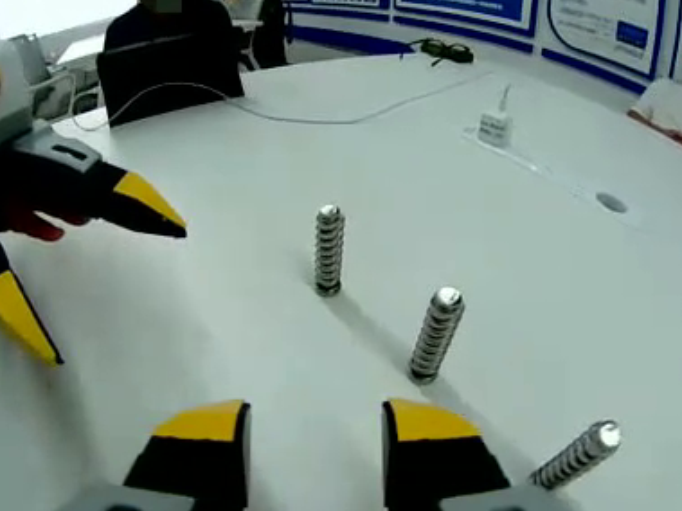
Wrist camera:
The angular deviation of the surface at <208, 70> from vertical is 9°.
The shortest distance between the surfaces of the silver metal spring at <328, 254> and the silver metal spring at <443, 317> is 6.7cm.
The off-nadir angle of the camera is 50°.
